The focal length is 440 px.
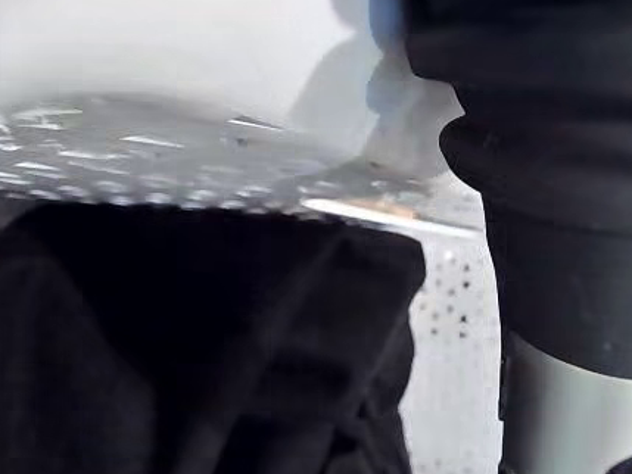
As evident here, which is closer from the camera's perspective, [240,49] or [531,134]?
[531,134]

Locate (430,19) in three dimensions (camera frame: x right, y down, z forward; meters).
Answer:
(0.015, -0.028, 0.054)

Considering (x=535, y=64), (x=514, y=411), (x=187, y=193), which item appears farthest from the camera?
(x=187, y=193)

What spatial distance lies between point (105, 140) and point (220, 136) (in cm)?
2.1

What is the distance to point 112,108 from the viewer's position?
8.0cm

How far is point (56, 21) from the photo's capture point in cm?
6.6

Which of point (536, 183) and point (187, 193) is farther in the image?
point (187, 193)

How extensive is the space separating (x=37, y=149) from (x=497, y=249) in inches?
3.38

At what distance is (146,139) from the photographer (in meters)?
0.092

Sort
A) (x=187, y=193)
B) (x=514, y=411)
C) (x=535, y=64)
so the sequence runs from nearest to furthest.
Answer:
(x=535, y=64) < (x=514, y=411) < (x=187, y=193)

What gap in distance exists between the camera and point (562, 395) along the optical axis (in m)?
0.058

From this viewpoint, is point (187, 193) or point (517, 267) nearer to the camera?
point (517, 267)

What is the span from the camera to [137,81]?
74mm

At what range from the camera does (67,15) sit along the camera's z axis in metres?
0.065

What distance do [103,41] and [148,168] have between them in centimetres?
3.9

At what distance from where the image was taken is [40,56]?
0.070 metres

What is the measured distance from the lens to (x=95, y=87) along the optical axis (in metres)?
0.075

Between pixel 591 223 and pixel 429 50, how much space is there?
0.098 ft

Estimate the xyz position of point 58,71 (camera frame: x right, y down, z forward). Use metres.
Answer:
(-0.038, -0.025, 0.073)

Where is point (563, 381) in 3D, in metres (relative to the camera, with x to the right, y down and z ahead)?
(0.033, 0.020, 0.057)

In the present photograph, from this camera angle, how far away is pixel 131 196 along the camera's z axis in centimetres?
11.7
